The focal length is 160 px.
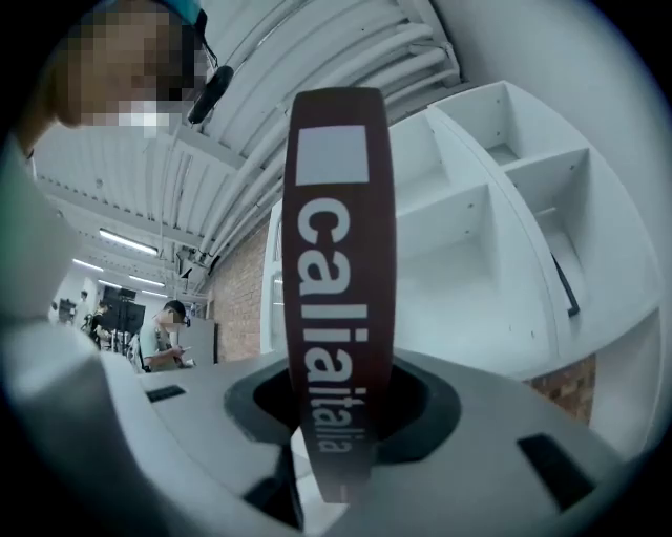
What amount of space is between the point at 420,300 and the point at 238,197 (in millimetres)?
2066

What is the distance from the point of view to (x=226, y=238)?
178.0 centimetres

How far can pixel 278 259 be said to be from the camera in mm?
527

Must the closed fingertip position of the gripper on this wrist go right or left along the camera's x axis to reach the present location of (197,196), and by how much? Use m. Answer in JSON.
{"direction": "left", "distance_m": 1.741}

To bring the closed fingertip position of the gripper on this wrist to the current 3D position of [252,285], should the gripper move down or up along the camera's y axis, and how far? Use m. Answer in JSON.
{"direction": "down", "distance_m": 0.126}

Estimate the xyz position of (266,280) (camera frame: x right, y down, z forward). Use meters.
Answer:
(-0.259, 0.052, 0.531)

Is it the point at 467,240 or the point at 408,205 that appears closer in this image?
the point at 467,240

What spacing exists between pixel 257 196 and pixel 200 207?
1.156 metres

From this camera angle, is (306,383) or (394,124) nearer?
(306,383)

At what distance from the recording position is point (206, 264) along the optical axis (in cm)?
227.5

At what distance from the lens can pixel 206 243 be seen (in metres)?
1.772

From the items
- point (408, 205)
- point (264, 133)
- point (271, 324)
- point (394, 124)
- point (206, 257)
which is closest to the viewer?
point (271, 324)

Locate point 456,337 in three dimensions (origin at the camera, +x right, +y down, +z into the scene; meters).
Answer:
(0.325, 0.198, 0.360)

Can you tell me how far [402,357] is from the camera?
77 millimetres

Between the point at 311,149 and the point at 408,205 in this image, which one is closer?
the point at 311,149

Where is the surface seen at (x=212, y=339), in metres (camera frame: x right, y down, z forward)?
(-1.670, 0.970, 1.654)

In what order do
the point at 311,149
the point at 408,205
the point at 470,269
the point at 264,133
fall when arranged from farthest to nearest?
the point at 264,133 > the point at 408,205 > the point at 470,269 > the point at 311,149

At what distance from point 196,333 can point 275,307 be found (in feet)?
6.624

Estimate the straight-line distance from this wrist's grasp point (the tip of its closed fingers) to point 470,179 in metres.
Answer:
0.435

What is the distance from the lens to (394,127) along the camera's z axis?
371 millimetres

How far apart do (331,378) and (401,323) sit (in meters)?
0.474

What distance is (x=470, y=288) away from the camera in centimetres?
36.6

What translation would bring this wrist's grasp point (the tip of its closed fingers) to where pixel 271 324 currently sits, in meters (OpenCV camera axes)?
(-0.208, 0.133, 0.357)

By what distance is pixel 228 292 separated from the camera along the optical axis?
1.743m

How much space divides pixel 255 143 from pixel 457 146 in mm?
1567

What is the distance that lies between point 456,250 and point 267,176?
4.303ft

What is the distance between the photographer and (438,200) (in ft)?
0.852
